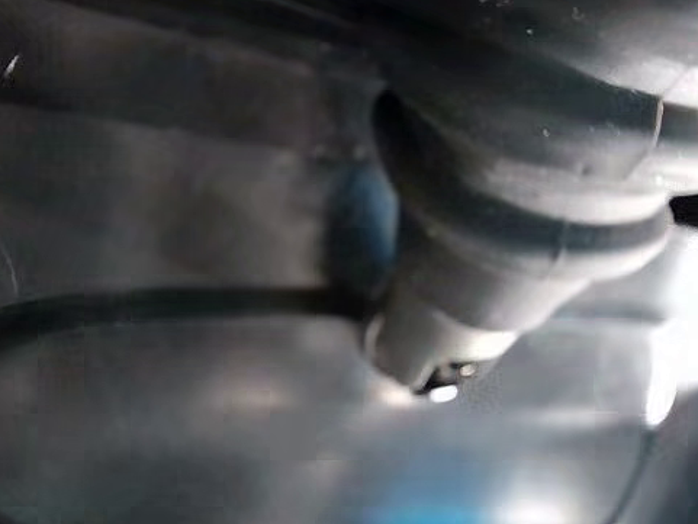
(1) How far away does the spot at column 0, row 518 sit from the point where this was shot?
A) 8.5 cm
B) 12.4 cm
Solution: B) 12.4 cm
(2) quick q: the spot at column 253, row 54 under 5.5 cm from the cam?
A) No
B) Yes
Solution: A) No
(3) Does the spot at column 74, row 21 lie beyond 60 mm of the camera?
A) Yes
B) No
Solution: A) Yes
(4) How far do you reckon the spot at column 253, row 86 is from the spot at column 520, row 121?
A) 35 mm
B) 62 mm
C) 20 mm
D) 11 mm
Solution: B) 62 mm
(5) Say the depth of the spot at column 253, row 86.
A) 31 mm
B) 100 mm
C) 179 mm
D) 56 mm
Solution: B) 100 mm
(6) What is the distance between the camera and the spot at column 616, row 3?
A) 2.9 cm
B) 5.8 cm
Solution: B) 5.8 cm
